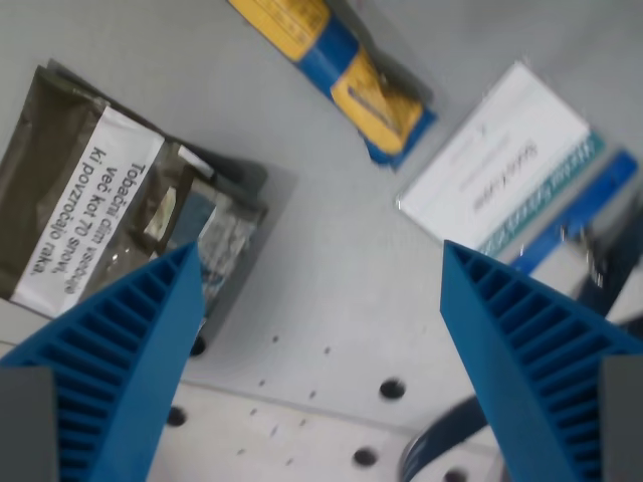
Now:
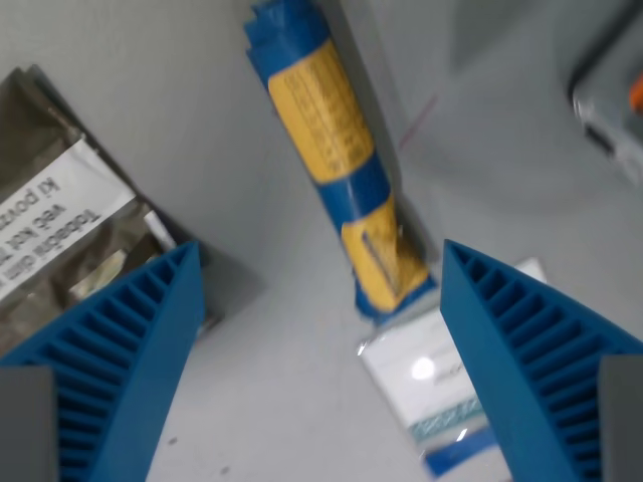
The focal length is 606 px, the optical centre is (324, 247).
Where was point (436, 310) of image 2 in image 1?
[450, 143]
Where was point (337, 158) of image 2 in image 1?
[299, 30]
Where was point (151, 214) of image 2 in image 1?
[182, 149]
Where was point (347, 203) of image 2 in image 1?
[323, 67]
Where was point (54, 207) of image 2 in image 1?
[108, 170]
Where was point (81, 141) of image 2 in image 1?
[107, 107]
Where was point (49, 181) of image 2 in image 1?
[96, 150]
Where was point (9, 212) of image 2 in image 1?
[76, 187]
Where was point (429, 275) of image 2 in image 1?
[425, 109]
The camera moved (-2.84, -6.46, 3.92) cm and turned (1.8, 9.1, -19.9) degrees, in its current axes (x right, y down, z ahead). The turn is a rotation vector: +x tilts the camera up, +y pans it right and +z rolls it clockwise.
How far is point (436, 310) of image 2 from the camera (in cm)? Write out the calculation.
Match in image 1: (450, 143)
Lens distortion: small
With the camera's turn undone = (450, 143) rotated by (-1.8, -9.1, 19.9) degrees = (377, 196)
Disparity in y = 196 - 310 = -114 px
Pixels from centre = 196 - 247 = -51 px
Depth = (focal length * move down - pixels from centre * move ahead) / disparity = (606 * (-6.46) - (-51) * 3.92) / (-114) = (-3914.76 - (-199.92)) / (-114) = -3714.84 / (-114) = 32.6 cm
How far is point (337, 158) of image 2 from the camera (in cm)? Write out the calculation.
Match in image 1: (299, 30)
Lens distortion: small
With the camera's turn undone = (299, 30) rotated by (-1.8, -9.1, 19.9) degrees = (277, 37)
Disparity in y = 37 - 158 = -121 px
Pixels from centre = 37 - 247 = -210 px
Depth = (focal length * move down - pixels from centre * move ahead) / disparity = (606 * (-6.46) - (-210) * 3.92) / (-121) = (-3914.76 - (-823.2)) / (-121) = -3091.56 / (-121) = 25.6 cm
